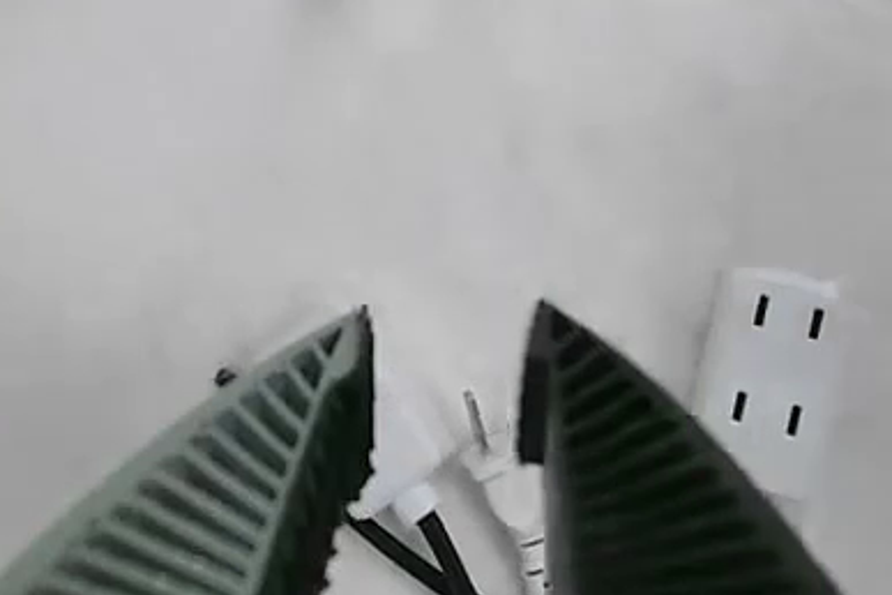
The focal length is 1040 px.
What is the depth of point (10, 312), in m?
0.264
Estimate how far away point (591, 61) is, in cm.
23.3
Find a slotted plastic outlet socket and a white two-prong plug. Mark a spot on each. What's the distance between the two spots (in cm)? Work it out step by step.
Slotted plastic outlet socket: pixel (773, 374), depth ~ 23.1 cm
White two-prong plug: pixel (485, 453), depth ~ 24.1 cm
Offset across the image ~ 6.6 cm
Depth offset = 24.1 - 23.1 = 1.0 cm
Total distance = sqrt(offset across the image**2 + depth offset**2) = sqrt(6.6**2 + 1.0**2) = 6.7 cm
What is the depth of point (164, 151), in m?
0.253
